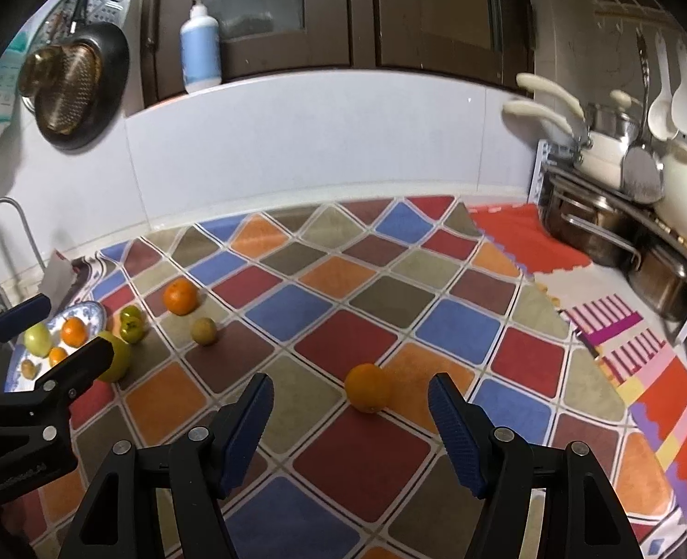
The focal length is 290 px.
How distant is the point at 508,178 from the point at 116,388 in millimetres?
679

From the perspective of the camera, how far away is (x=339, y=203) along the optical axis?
0.423 m

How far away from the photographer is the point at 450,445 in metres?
0.080

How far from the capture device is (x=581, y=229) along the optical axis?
0.345 meters

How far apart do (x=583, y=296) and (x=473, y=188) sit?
27.9cm

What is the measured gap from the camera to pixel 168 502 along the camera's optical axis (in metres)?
0.123

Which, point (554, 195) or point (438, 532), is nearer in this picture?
point (438, 532)

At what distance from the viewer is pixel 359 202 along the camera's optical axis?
16.88 inches

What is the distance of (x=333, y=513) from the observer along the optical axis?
0.422ft

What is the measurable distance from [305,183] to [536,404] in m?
0.414

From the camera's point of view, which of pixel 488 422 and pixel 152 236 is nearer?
pixel 488 422

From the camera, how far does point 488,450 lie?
0.063 m

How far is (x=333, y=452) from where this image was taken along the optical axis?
165 mm

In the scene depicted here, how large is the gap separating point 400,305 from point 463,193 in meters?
0.299

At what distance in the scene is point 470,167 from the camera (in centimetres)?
44.9

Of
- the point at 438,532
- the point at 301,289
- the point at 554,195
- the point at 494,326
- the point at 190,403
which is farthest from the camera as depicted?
the point at 554,195

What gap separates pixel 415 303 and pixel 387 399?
0.128 m

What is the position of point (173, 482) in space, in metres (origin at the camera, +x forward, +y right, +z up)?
(0.048, -0.043, -0.049)

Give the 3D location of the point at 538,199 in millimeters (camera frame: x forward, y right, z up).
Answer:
(457, 385, 168)

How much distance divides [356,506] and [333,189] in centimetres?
41.2

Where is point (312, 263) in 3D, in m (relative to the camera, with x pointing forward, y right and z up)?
(0.360, -0.039, 0.020)

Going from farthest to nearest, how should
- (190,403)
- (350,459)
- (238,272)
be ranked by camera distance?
(238,272)
(190,403)
(350,459)

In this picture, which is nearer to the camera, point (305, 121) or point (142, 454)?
point (142, 454)
